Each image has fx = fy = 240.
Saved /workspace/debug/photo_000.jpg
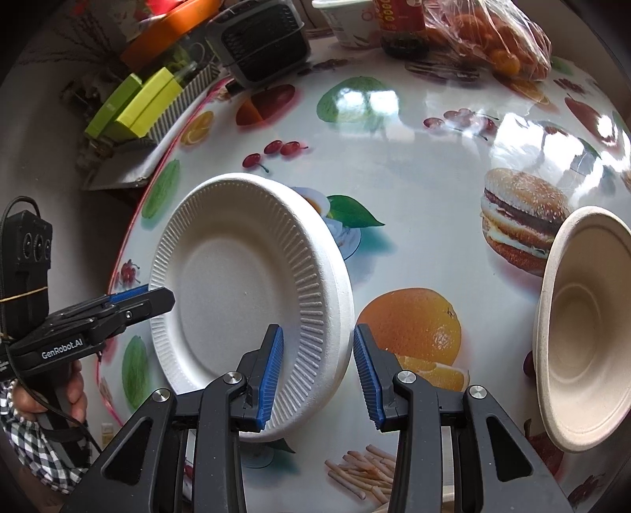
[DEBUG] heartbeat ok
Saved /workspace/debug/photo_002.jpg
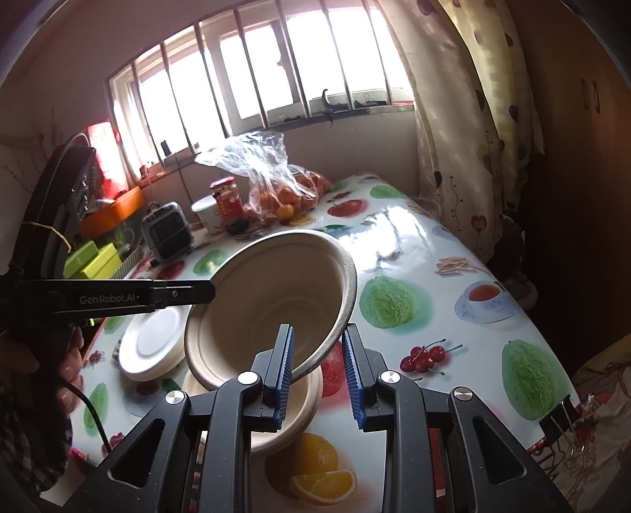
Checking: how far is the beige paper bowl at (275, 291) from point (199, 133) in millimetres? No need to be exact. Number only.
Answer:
787
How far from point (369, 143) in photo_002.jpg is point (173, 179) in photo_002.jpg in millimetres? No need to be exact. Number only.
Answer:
706
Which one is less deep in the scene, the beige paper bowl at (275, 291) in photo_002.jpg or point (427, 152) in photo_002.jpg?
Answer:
beige paper bowl at (275, 291) in photo_002.jpg
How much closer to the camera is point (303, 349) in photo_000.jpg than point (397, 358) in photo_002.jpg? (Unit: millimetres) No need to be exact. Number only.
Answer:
114
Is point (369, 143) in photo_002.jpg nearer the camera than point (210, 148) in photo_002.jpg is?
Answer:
Nope.
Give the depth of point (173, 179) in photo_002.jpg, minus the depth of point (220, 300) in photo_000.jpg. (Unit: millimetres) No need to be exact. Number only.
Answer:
595
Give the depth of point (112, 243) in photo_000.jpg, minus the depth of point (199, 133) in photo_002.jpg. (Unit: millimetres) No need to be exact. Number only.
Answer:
109
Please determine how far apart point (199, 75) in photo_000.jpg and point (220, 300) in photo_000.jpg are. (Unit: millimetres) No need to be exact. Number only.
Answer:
496
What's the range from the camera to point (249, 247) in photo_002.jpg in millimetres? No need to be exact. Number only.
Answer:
197
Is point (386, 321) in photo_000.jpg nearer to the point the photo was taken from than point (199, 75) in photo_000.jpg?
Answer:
Yep.
